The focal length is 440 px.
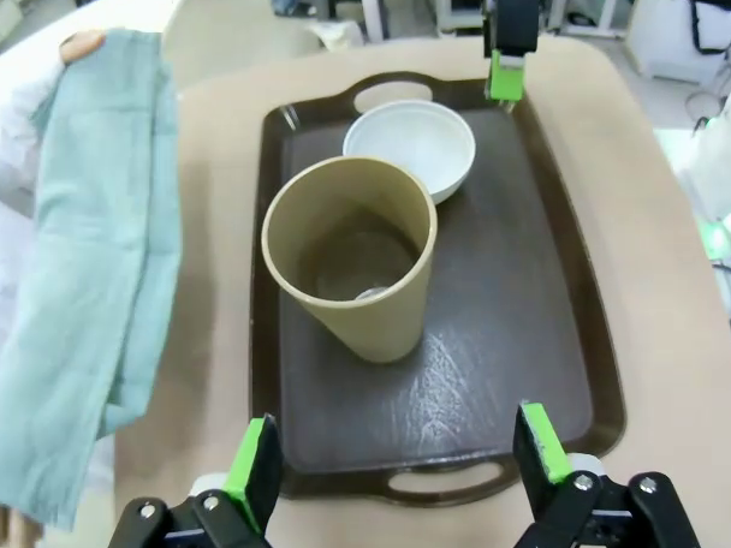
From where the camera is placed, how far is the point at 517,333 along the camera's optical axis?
34.0 cm

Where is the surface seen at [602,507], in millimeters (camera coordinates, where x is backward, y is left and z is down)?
(-81, -55, 54)

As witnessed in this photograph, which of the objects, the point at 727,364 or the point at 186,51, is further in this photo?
the point at 186,51

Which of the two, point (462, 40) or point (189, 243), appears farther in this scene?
point (462, 40)

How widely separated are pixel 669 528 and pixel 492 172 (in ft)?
1.26

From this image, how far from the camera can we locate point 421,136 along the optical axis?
388 mm

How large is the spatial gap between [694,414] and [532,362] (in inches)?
6.49

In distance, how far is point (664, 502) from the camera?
71mm

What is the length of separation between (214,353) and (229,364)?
18mm

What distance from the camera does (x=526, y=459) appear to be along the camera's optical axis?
114mm

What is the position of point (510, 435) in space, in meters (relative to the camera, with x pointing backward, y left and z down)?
(-0.306, -0.111, 0.123)

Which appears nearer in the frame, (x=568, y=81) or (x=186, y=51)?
(x=568, y=81)

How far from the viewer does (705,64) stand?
1.43 meters

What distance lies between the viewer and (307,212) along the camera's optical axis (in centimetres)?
24.6

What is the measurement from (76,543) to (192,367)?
0.775 ft

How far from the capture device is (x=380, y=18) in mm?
1392

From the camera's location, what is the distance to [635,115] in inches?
16.92

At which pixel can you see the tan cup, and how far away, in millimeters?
(348, 274), 372 millimeters

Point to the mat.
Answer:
(89,274)
